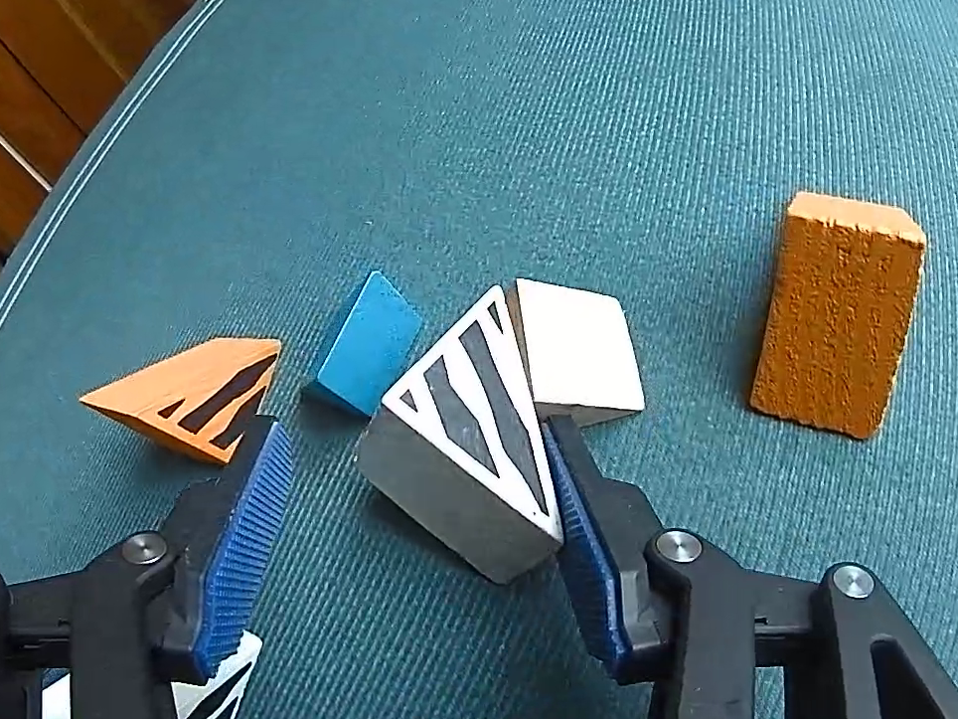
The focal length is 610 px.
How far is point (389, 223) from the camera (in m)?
0.188
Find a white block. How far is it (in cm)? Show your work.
Location: (574, 340)
Endpoints: (560, 286), (594, 422)
Apparent span = sqrt((594 - 560)**2 + (422 - 286)**2) = 140 px
True span ~ 3.0 cm
Distance from the camera = focal length * true span / apparent span = 610 * 3.0 / 140 = 13.1 cm
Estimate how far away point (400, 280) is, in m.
0.172
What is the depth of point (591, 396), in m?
0.117
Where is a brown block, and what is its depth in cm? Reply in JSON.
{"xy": [846, 285], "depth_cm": 9.2}
